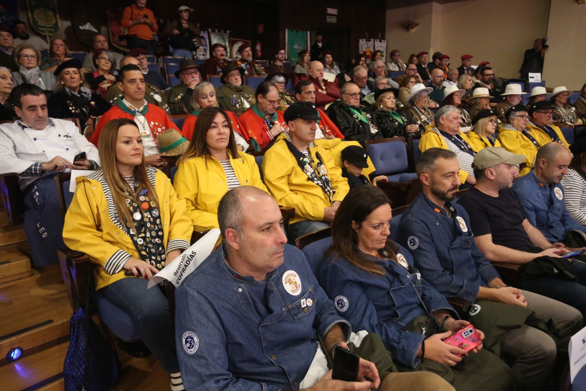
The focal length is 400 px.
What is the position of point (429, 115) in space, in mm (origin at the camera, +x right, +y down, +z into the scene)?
(1648, -966, 4846)

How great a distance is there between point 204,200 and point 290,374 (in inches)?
49.0

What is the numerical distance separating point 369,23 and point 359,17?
0.37 metres

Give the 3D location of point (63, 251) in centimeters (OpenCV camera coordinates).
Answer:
(-96, 23, 167)

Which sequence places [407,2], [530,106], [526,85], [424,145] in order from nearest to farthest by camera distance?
[424,145] → [530,106] → [526,85] → [407,2]

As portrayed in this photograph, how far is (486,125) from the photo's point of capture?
397 centimetres

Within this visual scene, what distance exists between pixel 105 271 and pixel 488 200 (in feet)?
6.42

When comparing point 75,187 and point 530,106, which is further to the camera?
point 530,106

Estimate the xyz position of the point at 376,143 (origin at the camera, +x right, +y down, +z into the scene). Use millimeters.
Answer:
(717, -450, 3454)

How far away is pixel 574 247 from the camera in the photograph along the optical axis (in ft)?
7.80

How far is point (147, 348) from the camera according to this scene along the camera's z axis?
75.3 inches

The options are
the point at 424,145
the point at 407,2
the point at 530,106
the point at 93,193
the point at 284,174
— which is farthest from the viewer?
the point at 407,2

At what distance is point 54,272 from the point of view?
2368mm

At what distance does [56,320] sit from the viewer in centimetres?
193

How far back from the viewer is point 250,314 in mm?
1148

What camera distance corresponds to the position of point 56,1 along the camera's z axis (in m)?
6.53

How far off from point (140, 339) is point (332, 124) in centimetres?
272

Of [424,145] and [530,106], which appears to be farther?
[530,106]

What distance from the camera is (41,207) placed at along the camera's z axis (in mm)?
2177

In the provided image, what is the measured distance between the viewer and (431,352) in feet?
4.45

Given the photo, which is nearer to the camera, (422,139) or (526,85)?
(422,139)

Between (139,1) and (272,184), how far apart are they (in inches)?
214

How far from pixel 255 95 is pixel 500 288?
3389 millimetres
